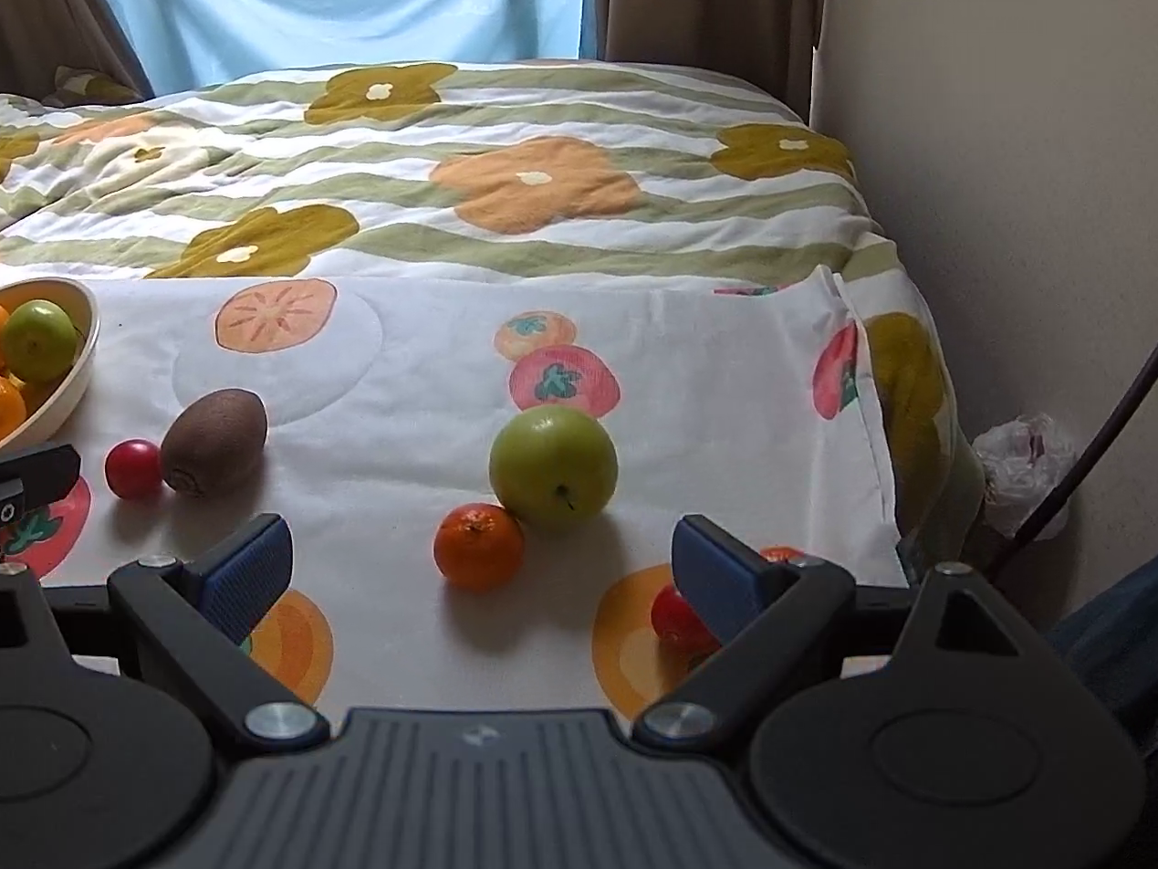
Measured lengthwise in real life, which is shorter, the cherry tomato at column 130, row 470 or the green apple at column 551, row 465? the cherry tomato
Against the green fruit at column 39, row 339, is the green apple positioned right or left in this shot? right
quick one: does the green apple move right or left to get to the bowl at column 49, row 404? left
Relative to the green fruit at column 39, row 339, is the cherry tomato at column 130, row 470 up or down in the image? down
